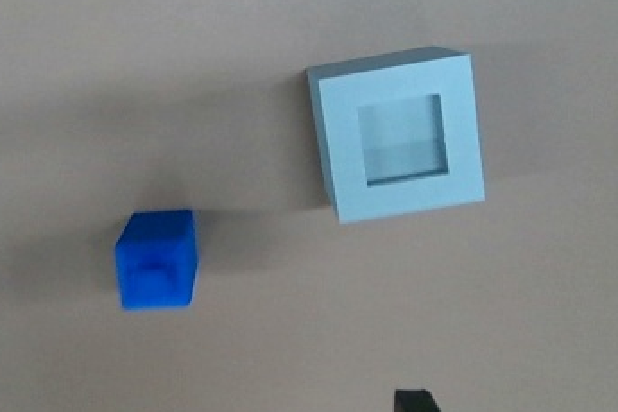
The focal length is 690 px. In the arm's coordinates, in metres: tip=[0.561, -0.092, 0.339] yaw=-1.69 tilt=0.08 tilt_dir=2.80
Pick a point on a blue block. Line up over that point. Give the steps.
Blue block: pixel (396, 113)
Going straight down, the gripper lands at: (236, 124)
Error right in the picture ≈ 0.100 m
Error up in the picture ≈ 0.016 m
Picture right, in the arm's axes = (cos(yaw), sin(yaw)) = (cos(-1.69), sin(-1.69)) = (-0.119, -0.993)
Picture up, in the arm's axes = (-sin(yaw), cos(yaw)) = (0.993, -0.119)
Move = error right · picture right + error up · picture up = 0.100 · (-0.119, -0.993) + 0.016 · (0.993, -0.119) = (0.004, -0.101) m
Target = tip + move = (0.561, -0.092) + (0.004, -0.101) = (0.565, -0.193) m
Distance to move = √(0.004² + (-0.101)²) = 0.101 m
Lined up before the move (within 0.02 m)? 0.101 ≥ 0.02, so no
